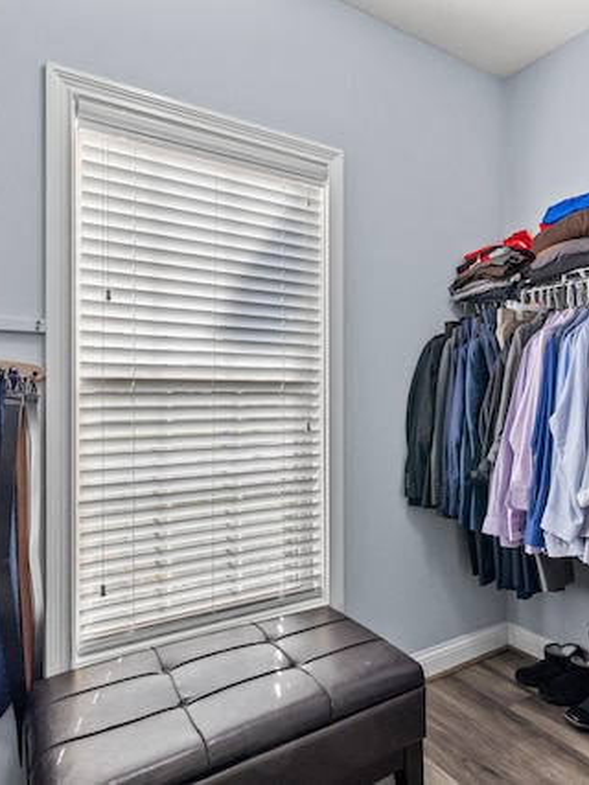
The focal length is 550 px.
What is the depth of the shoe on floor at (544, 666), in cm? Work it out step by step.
Edges: (518, 684), (575, 644)
Actual size ≈ 29.9 cm
Size in the image = √((575 − 518)² + (684 − 644)²) = 70 px
Distance from the camera = focal length × actual size ÷ size in the image = 550 × 29.9 ÷ 70 = 234.9 cm
